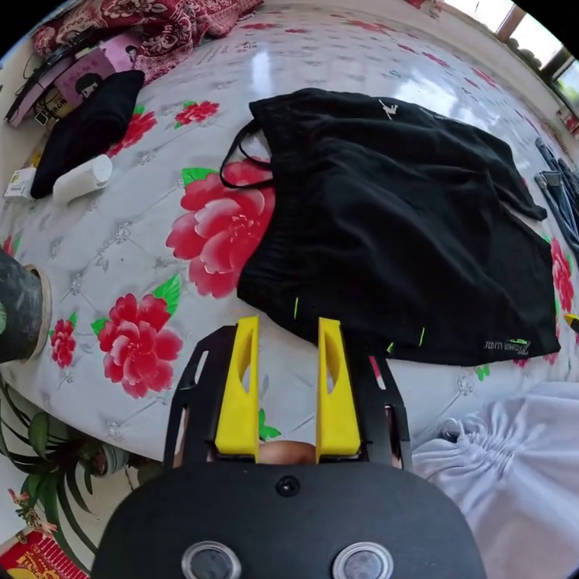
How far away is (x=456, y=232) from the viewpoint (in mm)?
246

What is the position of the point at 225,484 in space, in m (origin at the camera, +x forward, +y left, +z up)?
(0.038, 0.017, -0.049)

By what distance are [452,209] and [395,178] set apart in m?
0.10

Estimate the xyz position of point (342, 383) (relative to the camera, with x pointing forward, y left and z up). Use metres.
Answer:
(0.077, -0.021, -0.037)

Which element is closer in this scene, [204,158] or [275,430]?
[275,430]

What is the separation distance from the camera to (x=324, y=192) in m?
0.20

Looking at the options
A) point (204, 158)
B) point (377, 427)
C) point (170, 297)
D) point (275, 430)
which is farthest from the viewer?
point (204, 158)

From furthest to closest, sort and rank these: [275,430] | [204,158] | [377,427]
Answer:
[204,158]
[275,430]
[377,427]

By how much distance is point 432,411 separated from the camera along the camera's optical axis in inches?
7.72

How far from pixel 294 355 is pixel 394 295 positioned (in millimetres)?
120

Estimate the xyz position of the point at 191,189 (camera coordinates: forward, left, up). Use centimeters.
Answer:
(25.0, 12.7, 13.3)

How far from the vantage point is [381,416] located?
63mm

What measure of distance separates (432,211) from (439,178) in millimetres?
67

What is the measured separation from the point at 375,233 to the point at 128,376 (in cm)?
31.6

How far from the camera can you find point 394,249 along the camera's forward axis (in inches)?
7.88

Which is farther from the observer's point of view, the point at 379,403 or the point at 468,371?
the point at 468,371

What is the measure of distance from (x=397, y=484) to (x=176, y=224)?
295 mm

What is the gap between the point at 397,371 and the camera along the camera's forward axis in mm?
208

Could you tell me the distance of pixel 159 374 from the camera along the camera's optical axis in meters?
0.20

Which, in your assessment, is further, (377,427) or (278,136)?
(278,136)

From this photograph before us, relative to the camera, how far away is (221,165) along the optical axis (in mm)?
251

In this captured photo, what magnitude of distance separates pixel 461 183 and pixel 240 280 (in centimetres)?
35.8

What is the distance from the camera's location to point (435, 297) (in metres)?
0.20
